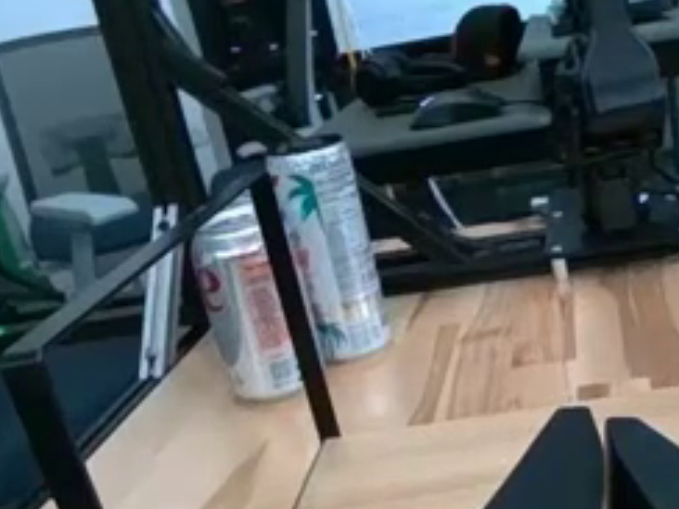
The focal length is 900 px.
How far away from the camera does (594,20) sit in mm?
669

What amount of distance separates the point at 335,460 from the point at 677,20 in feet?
2.972

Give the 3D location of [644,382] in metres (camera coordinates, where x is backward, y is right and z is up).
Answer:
(-0.518, 0.183, -0.077)

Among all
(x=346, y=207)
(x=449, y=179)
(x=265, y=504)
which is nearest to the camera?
(x=265, y=504)

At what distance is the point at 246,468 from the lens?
0.547m

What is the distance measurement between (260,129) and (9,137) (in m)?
2.844

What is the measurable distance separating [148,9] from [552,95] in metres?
0.319

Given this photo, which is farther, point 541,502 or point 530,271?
point 530,271

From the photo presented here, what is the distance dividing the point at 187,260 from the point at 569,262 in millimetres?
314

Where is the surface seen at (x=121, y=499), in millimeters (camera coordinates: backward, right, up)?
(-549, -121, -141)

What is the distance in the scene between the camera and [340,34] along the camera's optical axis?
348.2 cm

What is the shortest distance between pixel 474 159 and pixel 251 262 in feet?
1.983

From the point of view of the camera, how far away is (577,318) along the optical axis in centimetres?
63.5

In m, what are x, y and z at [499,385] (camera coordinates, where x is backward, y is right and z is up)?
(-0.565, 0.102, -0.083)

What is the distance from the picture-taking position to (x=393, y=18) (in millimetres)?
3408

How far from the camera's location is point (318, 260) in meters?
0.635

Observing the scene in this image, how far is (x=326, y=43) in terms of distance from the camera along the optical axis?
3516 mm

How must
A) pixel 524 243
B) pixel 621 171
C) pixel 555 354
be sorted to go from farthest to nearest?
pixel 524 243 > pixel 621 171 > pixel 555 354

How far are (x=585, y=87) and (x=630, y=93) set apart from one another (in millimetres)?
37

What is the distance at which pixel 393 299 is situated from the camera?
0.773 metres

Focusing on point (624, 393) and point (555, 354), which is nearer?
point (624, 393)

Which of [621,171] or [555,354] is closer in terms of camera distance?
[555,354]

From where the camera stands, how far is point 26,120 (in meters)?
3.401
